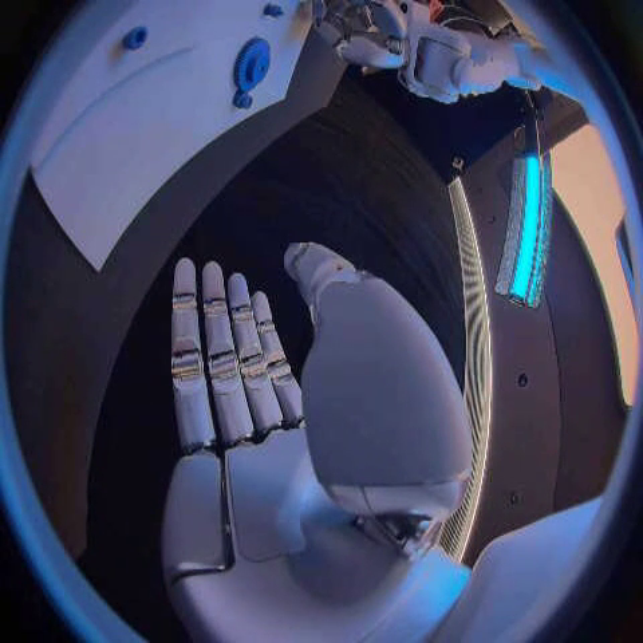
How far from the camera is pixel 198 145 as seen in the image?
152mm

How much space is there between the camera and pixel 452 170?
1990 mm

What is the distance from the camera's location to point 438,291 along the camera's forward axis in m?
1.22

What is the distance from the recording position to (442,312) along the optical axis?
120.8 cm

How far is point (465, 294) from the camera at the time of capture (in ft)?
5.27

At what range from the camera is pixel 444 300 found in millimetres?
1254
